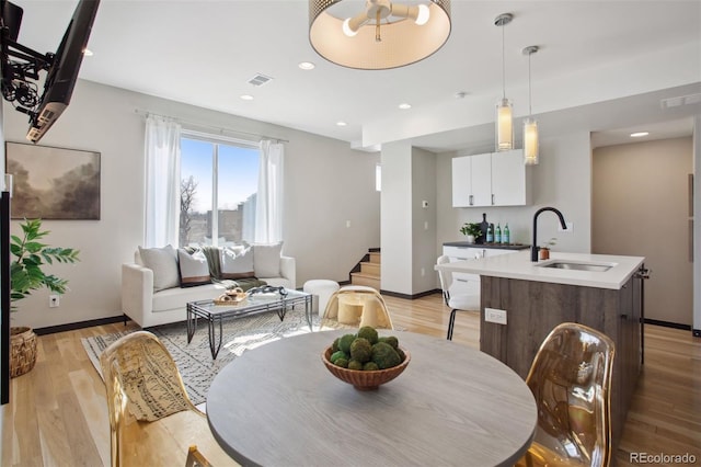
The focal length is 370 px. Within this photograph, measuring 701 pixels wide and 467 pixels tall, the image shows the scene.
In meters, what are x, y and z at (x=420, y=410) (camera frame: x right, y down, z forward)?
(0.17, 0.44, 0.90)

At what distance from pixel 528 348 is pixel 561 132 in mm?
3665

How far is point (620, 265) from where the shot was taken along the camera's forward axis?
238 centimetres

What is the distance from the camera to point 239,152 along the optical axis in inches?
219

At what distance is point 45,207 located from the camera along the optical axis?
3.78 meters

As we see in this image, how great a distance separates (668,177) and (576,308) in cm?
399

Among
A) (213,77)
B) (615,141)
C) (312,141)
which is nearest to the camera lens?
(213,77)

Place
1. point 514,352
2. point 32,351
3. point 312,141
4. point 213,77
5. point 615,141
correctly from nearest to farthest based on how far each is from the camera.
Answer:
point 514,352, point 32,351, point 213,77, point 615,141, point 312,141

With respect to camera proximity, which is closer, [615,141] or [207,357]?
[207,357]

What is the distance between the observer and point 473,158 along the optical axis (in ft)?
17.1

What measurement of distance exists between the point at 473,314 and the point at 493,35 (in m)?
3.15

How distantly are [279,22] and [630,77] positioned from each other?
317 centimetres

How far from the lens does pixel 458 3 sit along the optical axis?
2.59m

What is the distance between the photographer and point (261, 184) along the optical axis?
5.60 metres

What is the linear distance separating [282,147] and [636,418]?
5169mm

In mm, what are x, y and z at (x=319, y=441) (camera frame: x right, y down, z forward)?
(-66, 441, 781)

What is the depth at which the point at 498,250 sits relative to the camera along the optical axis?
492cm

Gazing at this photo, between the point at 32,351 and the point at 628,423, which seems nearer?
the point at 628,423

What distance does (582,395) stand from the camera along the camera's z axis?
3.79 feet

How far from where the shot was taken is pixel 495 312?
216cm

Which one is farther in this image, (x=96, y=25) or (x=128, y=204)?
(x=128, y=204)

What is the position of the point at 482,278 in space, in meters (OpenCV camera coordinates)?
(0.81, 0.28, 2.25)

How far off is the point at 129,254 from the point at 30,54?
3.03m
